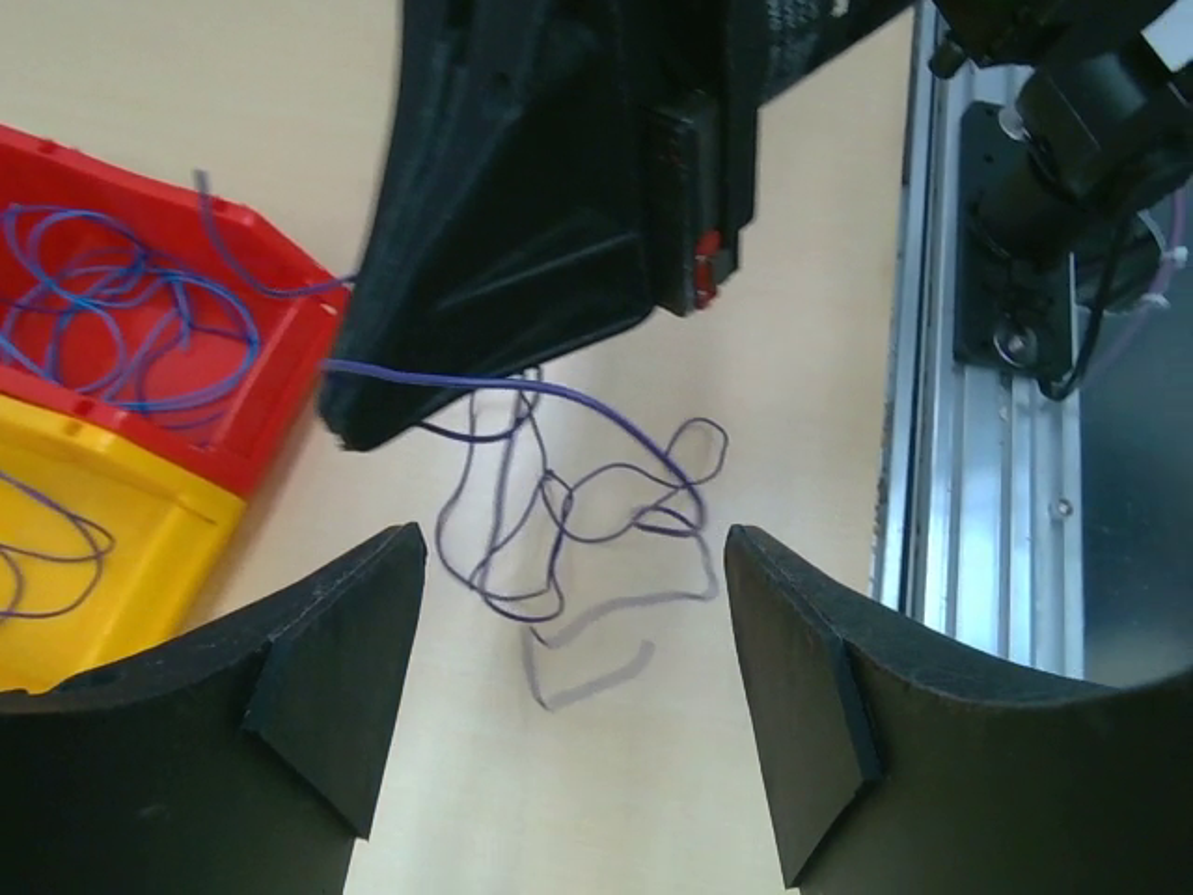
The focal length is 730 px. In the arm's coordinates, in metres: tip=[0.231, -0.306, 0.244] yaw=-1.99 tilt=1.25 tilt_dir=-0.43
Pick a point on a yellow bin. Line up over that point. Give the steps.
Yellow bin: pixel (172, 523)
Spot straight below the gripper: (565, 653)
Offset right in the picture ≈ -0.178 m
Offset up in the picture ≈ 0.050 m
Picture right, in the arm's axes = (cos(yaw), sin(yaw)) = (cos(-1.99), sin(-1.99)) = (-0.407, -0.913)
Picture up, in the arm's axes = (-sin(yaw), cos(yaw)) = (0.913, -0.407)
Move = offset right × picture right + offset up × picture up = -0.178 × (-0.407, -0.913) + 0.050 × (0.913, -0.407) = (0.118, 0.142) m
Goal = tip + move = (0.231, -0.306) + (0.118, 0.142) = (0.349, -0.164) m
Distance to move = √(0.118² + 0.142²) = 0.185 m
Lined up already (within 0.02 m)? 0.185 ≥ 0.02, so no
